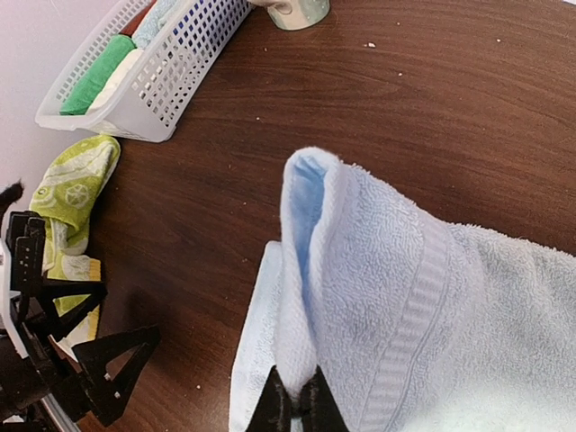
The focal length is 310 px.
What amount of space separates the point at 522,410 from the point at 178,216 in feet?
1.025

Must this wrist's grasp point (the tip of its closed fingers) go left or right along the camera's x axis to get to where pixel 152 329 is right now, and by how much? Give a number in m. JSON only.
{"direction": "left", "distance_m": 0.108}

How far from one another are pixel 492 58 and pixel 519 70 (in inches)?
1.15

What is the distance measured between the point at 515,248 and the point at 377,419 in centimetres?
12.0

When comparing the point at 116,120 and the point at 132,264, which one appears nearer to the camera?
the point at 116,120

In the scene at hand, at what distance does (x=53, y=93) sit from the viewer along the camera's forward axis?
1.094 ft

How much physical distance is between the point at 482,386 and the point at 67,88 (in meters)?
0.573

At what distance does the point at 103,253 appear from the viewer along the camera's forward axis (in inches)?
12.09

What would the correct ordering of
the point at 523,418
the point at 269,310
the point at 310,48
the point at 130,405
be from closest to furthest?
the point at 523,418 < the point at 269,310 < the point at 130,405 < the point at 310,48

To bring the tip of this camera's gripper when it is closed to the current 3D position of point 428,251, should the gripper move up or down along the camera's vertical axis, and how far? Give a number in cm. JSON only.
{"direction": "up", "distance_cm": 3.6}

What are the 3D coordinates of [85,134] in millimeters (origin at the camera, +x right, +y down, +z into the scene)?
(-342, -132, 415)

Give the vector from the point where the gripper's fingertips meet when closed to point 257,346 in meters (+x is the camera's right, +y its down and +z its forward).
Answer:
(-0.026, 0.039, 0.110)

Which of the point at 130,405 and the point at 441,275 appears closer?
the point at 441,275

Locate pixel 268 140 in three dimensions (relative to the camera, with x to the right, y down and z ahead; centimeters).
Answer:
(-2.2, -6.7, 27.5)

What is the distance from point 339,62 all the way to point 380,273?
232mm

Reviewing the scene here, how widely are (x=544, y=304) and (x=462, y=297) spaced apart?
53mm

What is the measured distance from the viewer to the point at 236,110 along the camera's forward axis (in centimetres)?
30.6

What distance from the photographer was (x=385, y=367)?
130 mm

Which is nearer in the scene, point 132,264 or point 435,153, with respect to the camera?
point 435,153

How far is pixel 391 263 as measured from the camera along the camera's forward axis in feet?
0.461

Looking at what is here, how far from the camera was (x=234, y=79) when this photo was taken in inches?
12.89

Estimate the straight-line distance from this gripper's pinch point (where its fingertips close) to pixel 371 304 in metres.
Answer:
0.056

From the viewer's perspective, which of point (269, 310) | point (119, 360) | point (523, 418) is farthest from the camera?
point (119, 360)

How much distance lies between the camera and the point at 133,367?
0.188 metres

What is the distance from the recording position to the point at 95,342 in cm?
15.9

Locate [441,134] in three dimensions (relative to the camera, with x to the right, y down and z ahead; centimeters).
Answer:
(12.0, -6.4, 22.0)

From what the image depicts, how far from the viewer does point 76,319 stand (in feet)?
0.753
